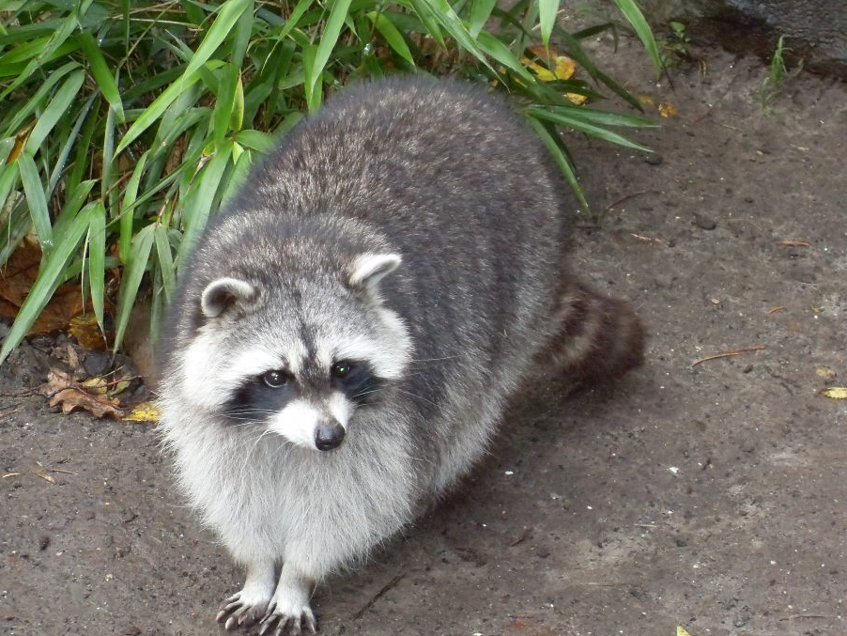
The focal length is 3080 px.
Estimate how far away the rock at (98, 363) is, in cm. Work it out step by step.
Endpoints: (81, 363), (111, 363)
Physical size: about 2.6 cm
Size in the image = 111 - 81 = 30 px
Distance = focal length * physical size / size in the image = 3080 * 2.6 / 30 = 266.9 cm
